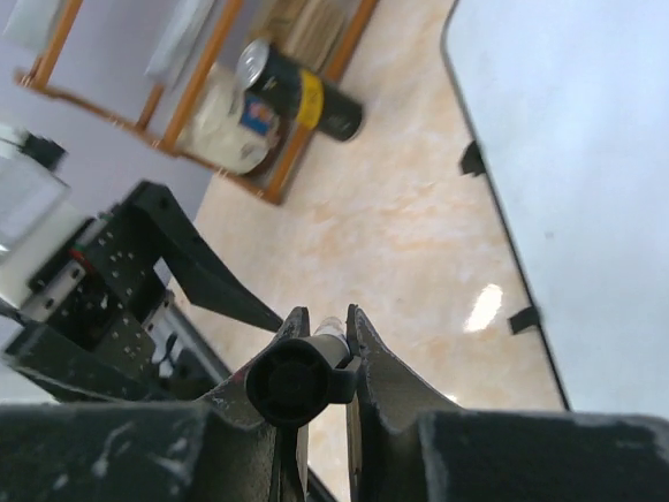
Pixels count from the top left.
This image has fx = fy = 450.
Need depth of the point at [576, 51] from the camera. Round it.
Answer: That's 11 in.
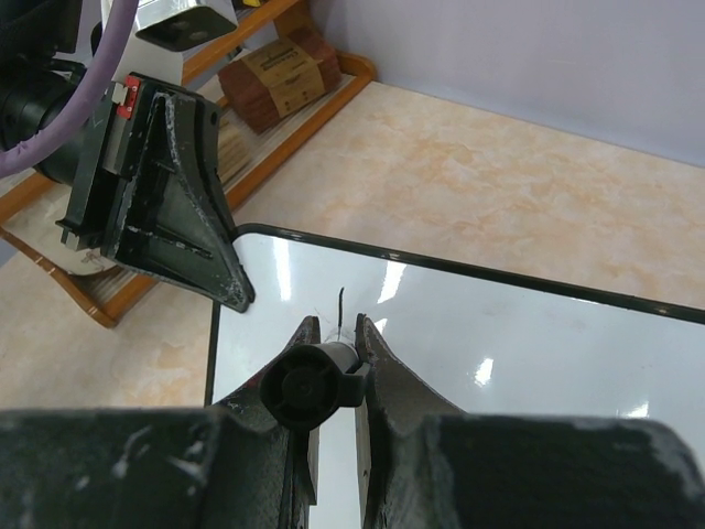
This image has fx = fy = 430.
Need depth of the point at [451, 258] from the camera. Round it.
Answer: That's 18 in.
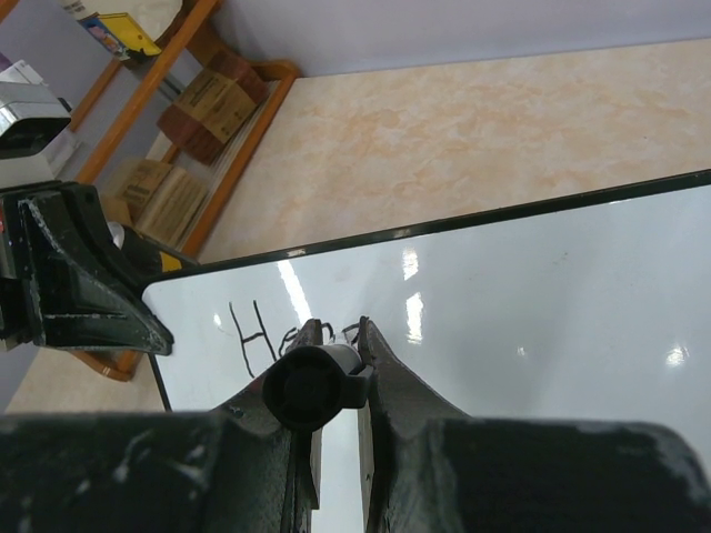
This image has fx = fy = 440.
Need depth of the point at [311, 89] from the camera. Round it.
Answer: That's 25 in.
